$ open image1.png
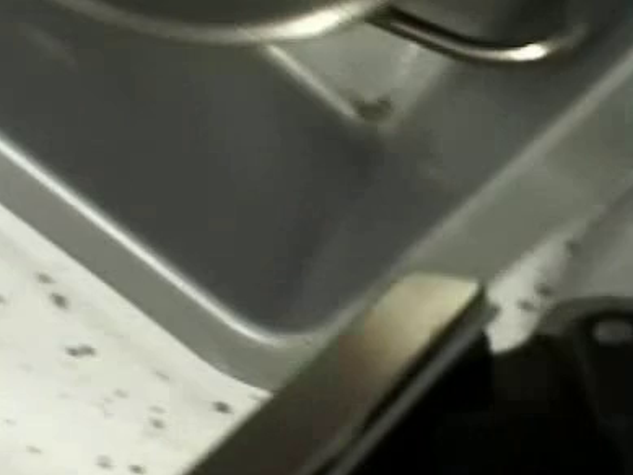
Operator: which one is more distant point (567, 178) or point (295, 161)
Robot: Point (295, 161).
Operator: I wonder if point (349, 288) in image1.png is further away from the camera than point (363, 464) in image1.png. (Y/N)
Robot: Y.
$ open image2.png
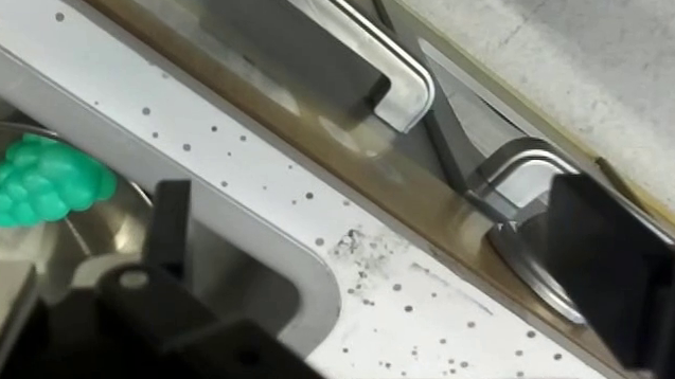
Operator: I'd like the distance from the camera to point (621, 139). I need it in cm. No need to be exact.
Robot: Approx. 90 centimeters.
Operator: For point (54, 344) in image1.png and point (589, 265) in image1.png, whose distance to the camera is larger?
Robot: Point (54, 344) in image1.png.
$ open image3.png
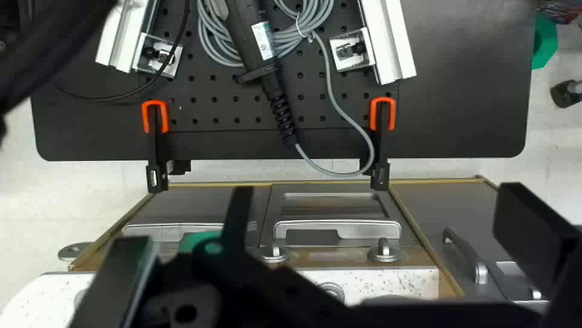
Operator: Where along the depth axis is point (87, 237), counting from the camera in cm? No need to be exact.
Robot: Approx. 137 centimeters.
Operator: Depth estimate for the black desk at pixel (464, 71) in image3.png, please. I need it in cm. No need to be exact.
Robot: Approx. 52 centimeters.
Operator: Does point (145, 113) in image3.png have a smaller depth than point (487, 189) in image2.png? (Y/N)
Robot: N.
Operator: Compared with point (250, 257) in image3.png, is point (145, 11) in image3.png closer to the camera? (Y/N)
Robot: N.
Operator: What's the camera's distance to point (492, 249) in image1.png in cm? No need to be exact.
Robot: Approx. 21 centimeters.
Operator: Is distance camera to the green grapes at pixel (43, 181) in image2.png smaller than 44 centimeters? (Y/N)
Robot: Y.
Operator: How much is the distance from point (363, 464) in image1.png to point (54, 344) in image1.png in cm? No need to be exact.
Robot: Approx. 18 centimeters.
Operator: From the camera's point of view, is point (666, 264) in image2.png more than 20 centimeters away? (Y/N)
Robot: N.
